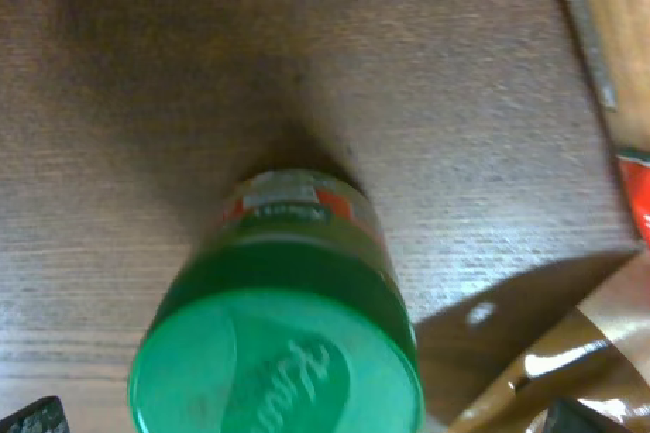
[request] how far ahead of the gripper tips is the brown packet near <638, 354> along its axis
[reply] 2.3 inches.
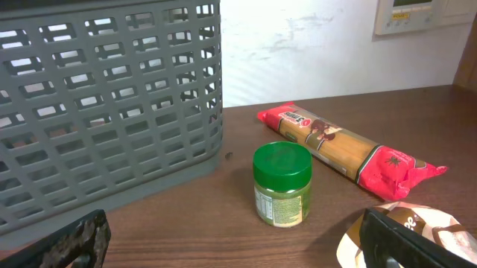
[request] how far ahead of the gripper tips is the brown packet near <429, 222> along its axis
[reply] 4.3 inches.
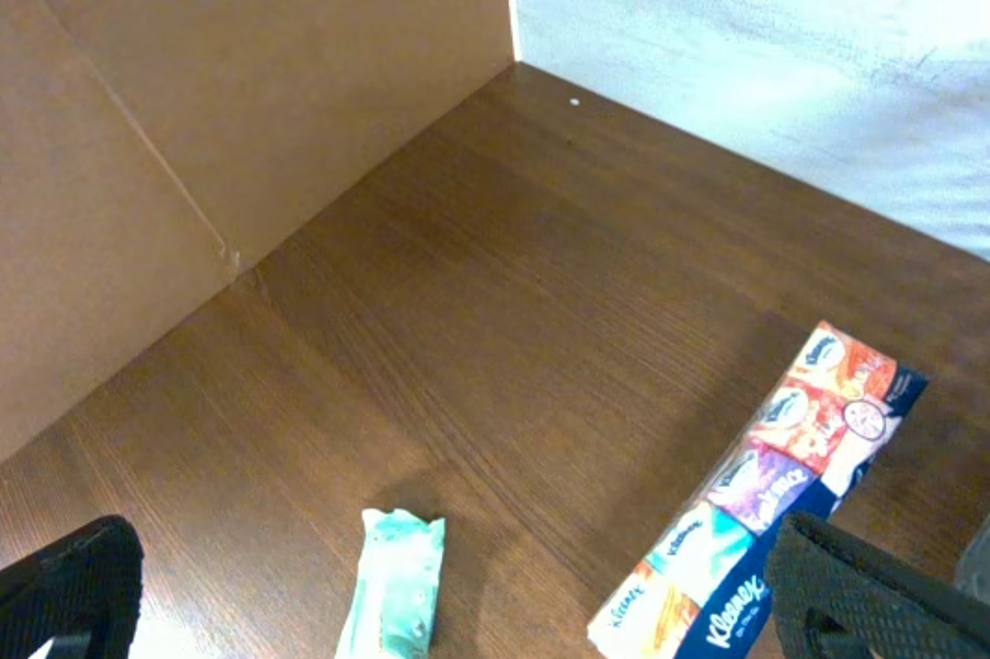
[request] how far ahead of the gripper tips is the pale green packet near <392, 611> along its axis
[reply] 7.7 inches.
